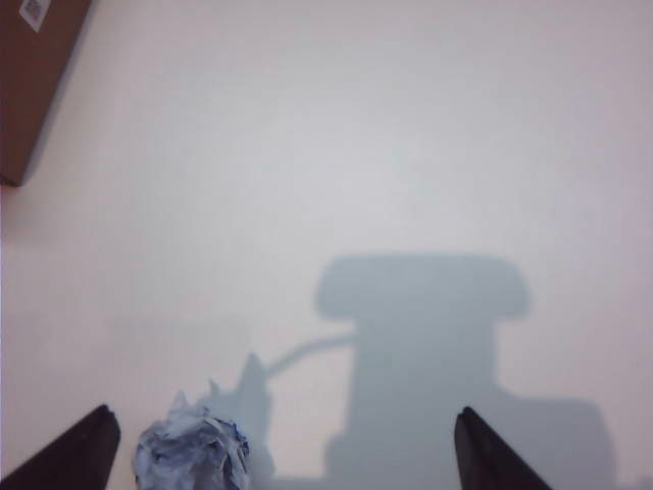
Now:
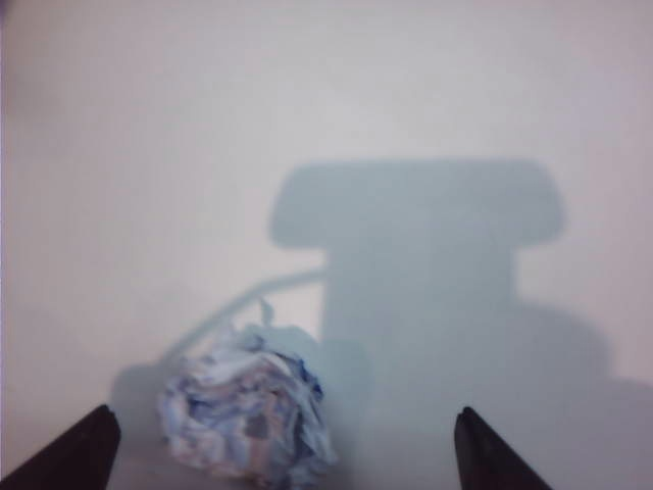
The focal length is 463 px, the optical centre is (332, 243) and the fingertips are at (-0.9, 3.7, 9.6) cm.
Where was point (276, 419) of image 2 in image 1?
[213, 465]
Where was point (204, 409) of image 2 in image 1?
[164, 459]
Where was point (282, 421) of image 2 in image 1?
[217, 466]
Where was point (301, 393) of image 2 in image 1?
[231, 447]
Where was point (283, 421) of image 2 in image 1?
[217, 466]
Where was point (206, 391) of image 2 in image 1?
[165, 445]
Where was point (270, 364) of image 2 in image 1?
[210, 426]
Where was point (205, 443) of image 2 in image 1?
[163, 482]
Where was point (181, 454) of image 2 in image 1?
[146, 488]
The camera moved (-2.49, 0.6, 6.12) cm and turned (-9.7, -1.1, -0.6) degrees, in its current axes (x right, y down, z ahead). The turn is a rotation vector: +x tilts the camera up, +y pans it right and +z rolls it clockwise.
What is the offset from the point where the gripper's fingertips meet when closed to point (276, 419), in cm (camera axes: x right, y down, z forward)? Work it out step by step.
Same point in image 1: (213, 465)
Lens distortion: small
Corrected for the turn = (213, 465) rotated by (9.7, 1.1, 0.6) degrees = (228, 373)
Parallax in x = 228 - 276 = -48 px
Pixels from centre = 228 - 332 = -104 px
Depth = (focal length * move right - pixels from centre * move ahead) / parallax = (463 * (-2.49) - (-104) * 6.12) / (-48) = (-1152.87 - (-636.48)) / (-48) = -516.39 / (-48) = 10.8 cm
Right of the camera = (x - centre x) * depth / focal length = (276 - 332) * 10.8 / 463 = -1.3 cm
Down from the camera = (y - centre y) * depth / focal length = (419 - 243) * 10.8 / 463 = 4.1 cm
Offset = (right, down, depth) - fingertips = (-1.3, 4.1, 10.8) - (-0.9, 3.7, 9.6) = (-0.4, 0.4, 1.2) cm
Is that point where the fingertips would close? maybe
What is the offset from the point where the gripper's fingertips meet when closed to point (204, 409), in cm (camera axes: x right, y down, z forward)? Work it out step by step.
Same point in image 1: (164, 459)
Lens distortion: small
Corrected for the turn = (164, 459) rotated by (9.7, 1.1, 0.6) degrees = (182, 367)
Parallax in y = 367 - 409 = -42 px
Pixels from centre = 367 - 243 = 124 px
Depth = (focal length * move down - pixels from centre * move ahead) / parallax = (463 * 0.6 - 124 * 6.12) / (-42) = (277.8 - 758.88) / (-42) = -481.08 / (-42) = 11.5 cm
Right of the camera = (x - centre x) * depth / focal length = (204 - 332) * 11.5 / 463 = -3.2 cm
Down from the camera = (y - centre y) * depth / focal length = (409 - 243) * 11.5 / 463 = 4.1 cm
Offset = (right, down, depth) - fingertips = (-3.2, 4.1, 11.5) - (-0.9, 3.7, 9.6) = (-2.3, 0.4, 1.9) cm
Is that point where the fingertips would close? maybe
